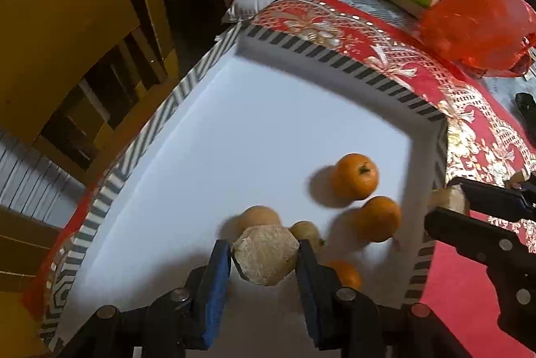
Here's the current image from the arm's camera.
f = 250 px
Q1. In the picture, does the path from the white tray at (284, 105) to the pale tan peeled chunk at (265, 250) go down or up? Return JSON.
A1. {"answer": "down"}

Q2. Destination is the red gold-patterned cloth at (437, 79). Moving the pale tan peeled chunk at (265, 250) there: closer to the camera or farther from the camera? Return JSON.
A2. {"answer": "farther"}

Q3. Thinking about the white tray at (284, 105), would the pale tan peeled chunk at (265, 250) need to go farther away from the camera or closer to the camera to end up in the same spot? Return JSON.
A3. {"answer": "farther"}

Q4. Relative to where the pale tan peeled chunk at (265, 250) is in the frame, is the red gold-patterned cloth at (437, 79) up or down? Return JSON.
A4. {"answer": "up"}

Q5. When the pale tan peeled chunk at (265, 250) is moved to the red gold-patterned cloth at (437, 79), does it go right or left in the photo? Return JSON.
A5. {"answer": "right"}

Q6. The red gold-patterned cloth at (437, 79) doesn't move. Which way, right or left, does the white tray at (284, 105) need to travel in the image to reach it? Return JSON.
A6. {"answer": "right"}

Q7. Is the pale tan peeled chunk at (265, 250) too wide to fit between gripper fingers that open to 0.01 meters? Return JSON.
A7. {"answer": true}

